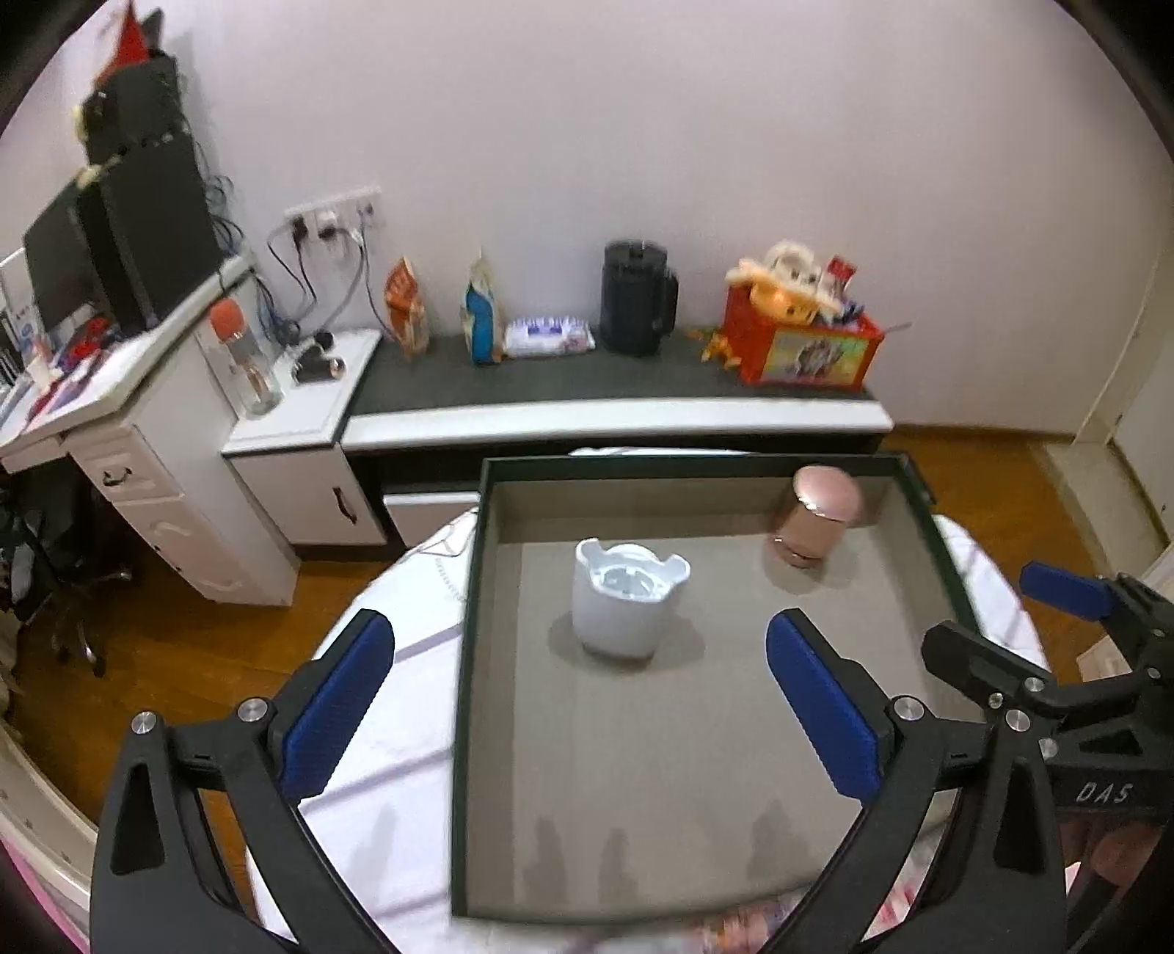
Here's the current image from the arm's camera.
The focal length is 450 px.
In this picture, how far from the camera is the red toy crate?

The red toy crate lies at roughly 0.824 metres from the camera.

Any idea how wide the white plastic plug-in holder is?

Width-wise, the white plastic plug-in holder comes in at 0.047 metres.

Camera-to-dark-rimmed box range?

From where the picture was taken, the dark-rimmed box is about 0.215 metres away.

Distance from the white plastic plug-in holder at (627,605) to the red toy crate at (803,345)?

As the crow flies, the red toy crate to the white plastic plug-in holder is 0.840 metres.

How far apart are the low dark bench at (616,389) and the dark-rimmed box at (478,588) in real space, point to point?

The distance from the low dark bench to the dark-rimmed box is 0.713 metres.

Give an estimate of the distance between the rose-gold metal canister at (814,521) and the black jug at (637,297).

A string stretched from the rose-gold metal canister to the black jug would measure 0.716 metres.

